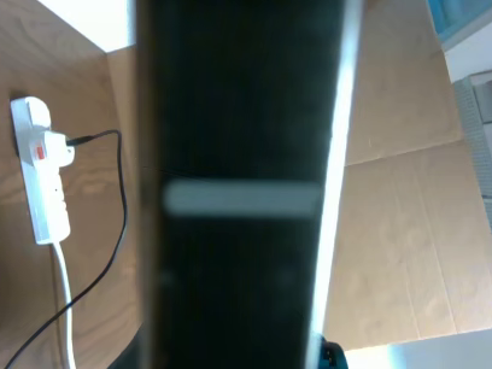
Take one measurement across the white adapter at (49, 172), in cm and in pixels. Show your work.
Real span ≈ 20.4 cm
Endpoints: (35, 98), (63, 238)
Span in pixels = √((63 - 35)² + (238 - 98)²) = 143 px
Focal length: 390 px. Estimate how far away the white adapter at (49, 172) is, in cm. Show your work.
Distance = focal length · real span / span in pixels = 390 · 20.4 / 143 = 55.6 cm
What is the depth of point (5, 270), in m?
0.465
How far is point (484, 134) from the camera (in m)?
2.771
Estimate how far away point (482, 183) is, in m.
2.780
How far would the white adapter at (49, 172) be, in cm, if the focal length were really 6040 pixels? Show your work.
Distance = focal length · real span / span in pixels = 6040 · 20.4 / 143 = 861.7 cm
